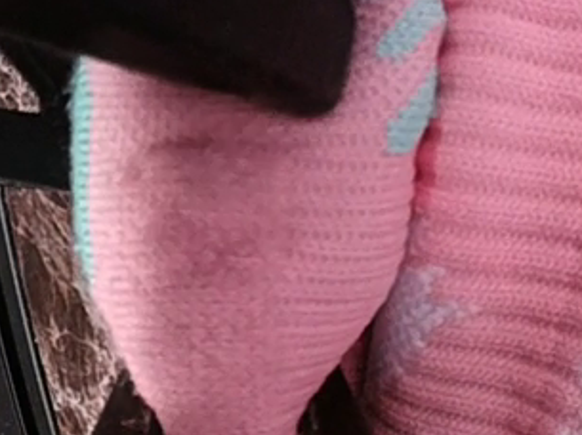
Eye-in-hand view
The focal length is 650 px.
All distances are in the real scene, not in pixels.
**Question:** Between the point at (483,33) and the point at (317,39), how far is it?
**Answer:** 2.1 centimeters

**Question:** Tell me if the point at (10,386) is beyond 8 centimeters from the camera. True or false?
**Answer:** true

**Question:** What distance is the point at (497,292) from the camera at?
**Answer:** 7.0 centimeters

